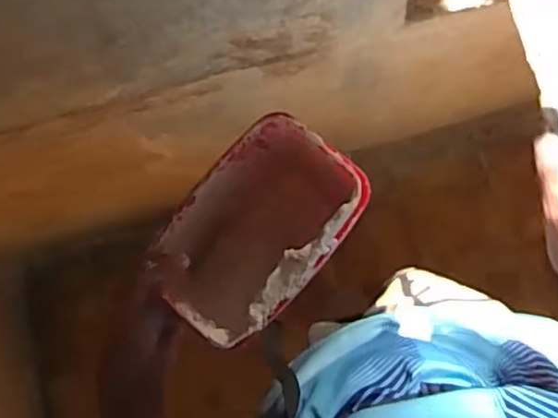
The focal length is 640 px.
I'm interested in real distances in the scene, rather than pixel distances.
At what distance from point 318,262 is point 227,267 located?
0.335ft

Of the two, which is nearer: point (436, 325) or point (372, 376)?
point (372, 376)

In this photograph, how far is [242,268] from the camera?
510 millimetres

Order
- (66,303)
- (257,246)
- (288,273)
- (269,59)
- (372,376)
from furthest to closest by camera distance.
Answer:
1. (66,303)
2. (269,59)
3. (372,376)
4. (257,246)
5. (288,273)

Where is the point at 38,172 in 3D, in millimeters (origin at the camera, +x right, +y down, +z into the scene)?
(-373, -57, 985)

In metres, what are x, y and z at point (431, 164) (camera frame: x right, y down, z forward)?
(0.353, -0.102, 1.502)

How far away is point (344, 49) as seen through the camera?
0.756 meters

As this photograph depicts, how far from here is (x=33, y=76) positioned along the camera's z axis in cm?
60.0

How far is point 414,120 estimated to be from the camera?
3.971 ft

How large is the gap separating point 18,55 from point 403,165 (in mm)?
1109

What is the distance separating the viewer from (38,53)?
0.560 meters

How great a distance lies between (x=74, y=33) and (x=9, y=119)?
7.00 inches

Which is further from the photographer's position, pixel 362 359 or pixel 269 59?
pixel 269 59

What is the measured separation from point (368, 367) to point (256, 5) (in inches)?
13.41

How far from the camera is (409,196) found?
1.542 meters

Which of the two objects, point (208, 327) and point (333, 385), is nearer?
point (208, 327)

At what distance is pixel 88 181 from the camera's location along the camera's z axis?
104.8cm

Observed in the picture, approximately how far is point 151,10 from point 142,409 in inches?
12.77

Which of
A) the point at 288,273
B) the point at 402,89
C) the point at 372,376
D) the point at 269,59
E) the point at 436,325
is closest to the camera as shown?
the point at 288,273

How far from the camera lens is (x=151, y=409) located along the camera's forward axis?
485mm

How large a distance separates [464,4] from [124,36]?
39.0 cm

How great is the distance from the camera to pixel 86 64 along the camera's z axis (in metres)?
0.613

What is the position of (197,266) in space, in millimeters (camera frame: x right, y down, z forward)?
(-64, 45, 501)
